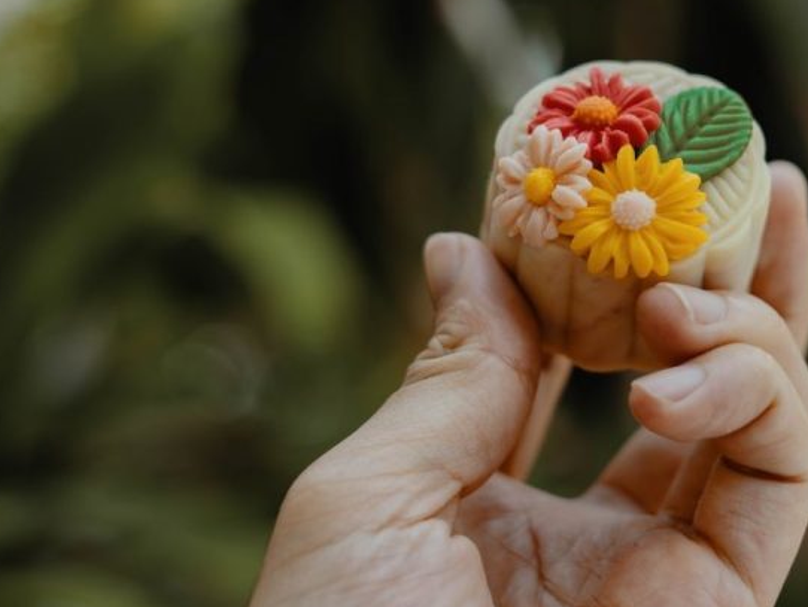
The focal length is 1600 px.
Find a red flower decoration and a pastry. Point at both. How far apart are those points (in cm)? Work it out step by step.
Red flower decoration: at (600, 115), depth ≈ 27.4 cm
Pastry: at (622, 199), depth ≈ 26.2 cm
Difference across the image ≈ 1.5 cm
Depth difference = 27.4 − 26.2 = 1.2 cm
Total distance = √(difference across the image² + depth difference²) = √(1.5² + 1.2²) = 1.9 cm
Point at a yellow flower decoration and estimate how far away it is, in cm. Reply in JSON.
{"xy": [638, 215], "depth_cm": 26.2}
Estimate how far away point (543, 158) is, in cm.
27.0
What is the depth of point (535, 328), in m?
0.28
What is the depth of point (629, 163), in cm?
26.6
